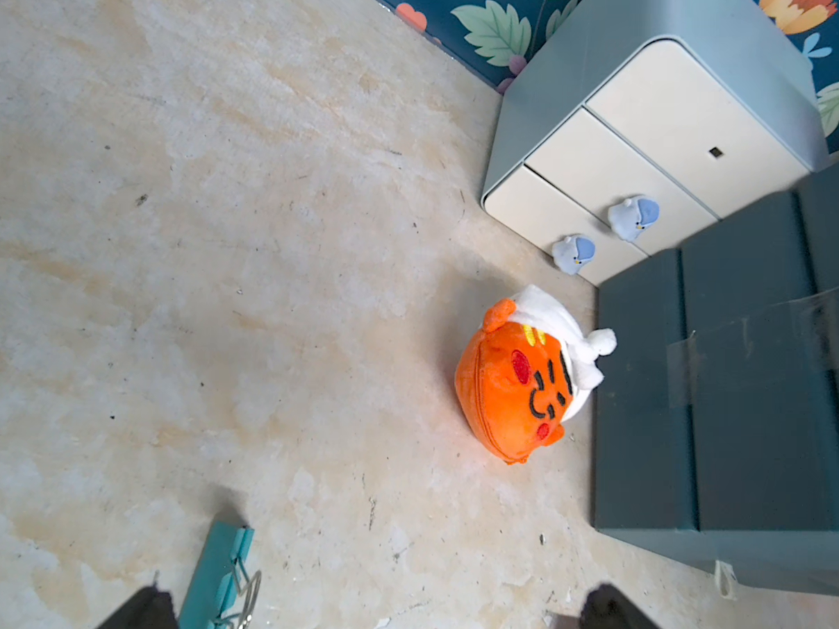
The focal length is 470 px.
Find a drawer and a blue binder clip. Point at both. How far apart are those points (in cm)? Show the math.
Drawer: at (581, 160), depth ≈ 33.0 cm
Blue binder clip: at (220, 582), depth ≈ 21.2 cm
Gap across the image ≈ 30.9 cm
Depth gap = 33.0 - 21.2 = 11.8 cm
Straight-line distance = √(gap across the image² + depth gap²) = √(30.9² + 11.8²) = 33.1 cm
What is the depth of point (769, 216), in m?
0.301
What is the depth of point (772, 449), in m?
0.257
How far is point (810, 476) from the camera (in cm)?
23.8
